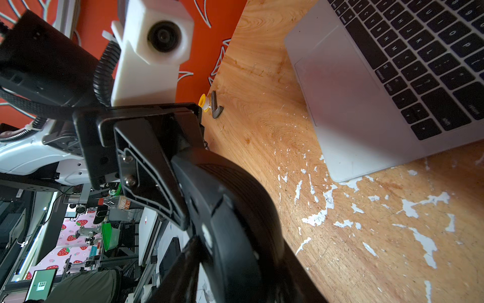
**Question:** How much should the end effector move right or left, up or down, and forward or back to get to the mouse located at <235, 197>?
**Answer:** 1 mm left; 41 mm up; 10 mm back

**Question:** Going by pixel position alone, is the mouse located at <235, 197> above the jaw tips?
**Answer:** yes

